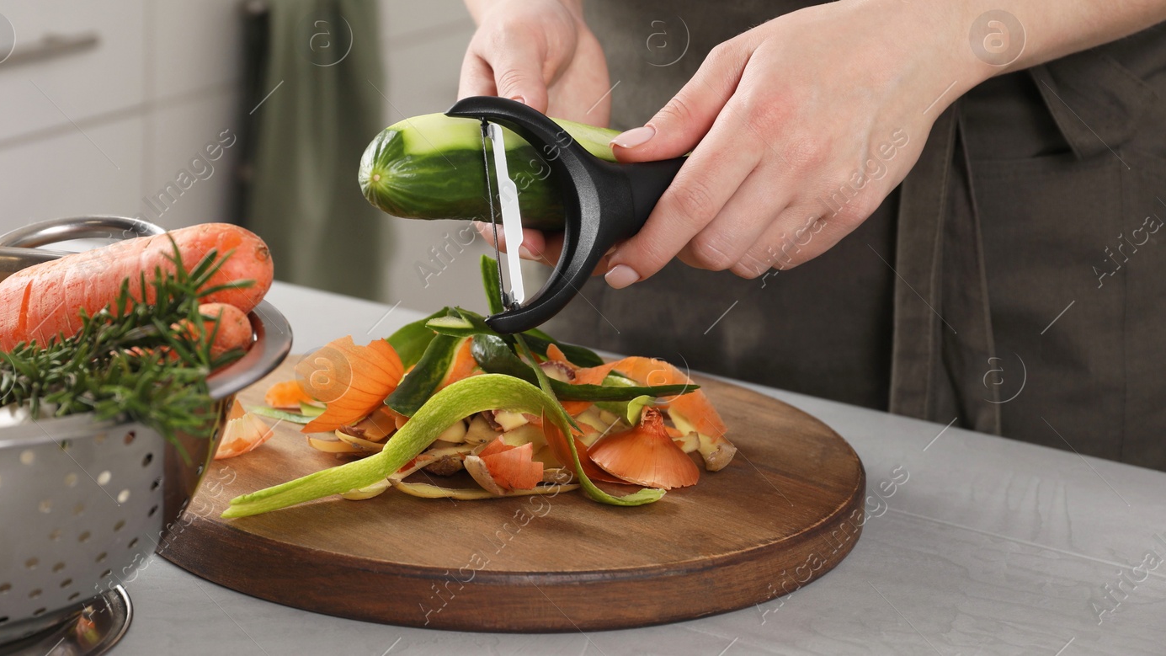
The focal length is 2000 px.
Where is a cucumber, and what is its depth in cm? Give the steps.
Pixel: (456, 170)
Edge pixels: (357, 173), (613, 159)
Size in pixels = √((613 − 357)² + (173 − 159)²) = 256 px
Real size ≈ 11.6 cm
Distance = focal length × real size / size in pixels = 2000 × 11.6 / 256 = 90.6 cm
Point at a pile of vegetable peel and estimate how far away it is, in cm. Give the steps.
Pixel: (489, 419)
Edge pixels: (250, 411), (723, 424)
Size in pixels = √((723 − 250)² + (424 − 411)²) = 473 px
Real size ≈ 21.8 cm
Distance = focal length × real size / size in pixels = 2000 × 21.8 / 473 = 92.2 cm
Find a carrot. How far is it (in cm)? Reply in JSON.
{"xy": [103, 279], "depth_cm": 80.9}
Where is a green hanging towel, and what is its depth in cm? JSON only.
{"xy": [314, 130], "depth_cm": 226.9}
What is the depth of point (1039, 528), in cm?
92.6
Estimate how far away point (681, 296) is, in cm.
124.4
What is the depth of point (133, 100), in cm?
198.8
